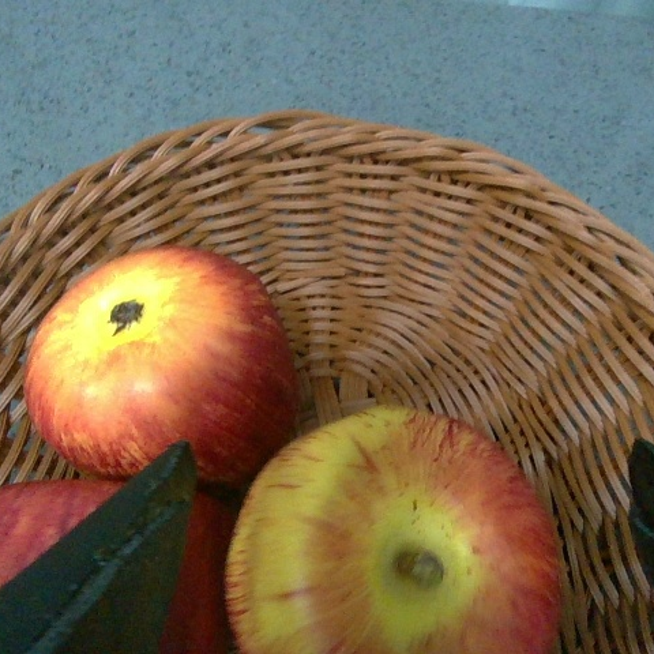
Quick one: gripper-relative move to the red-yellow streaked apple at [395, 547], all three components? Use a full sentence.
Answer:
The three-part move needed to put the fingertips on the red-yellow streaked apple at [395, 547] is 0 mm to the left, 25 mm down and 2 mm back.
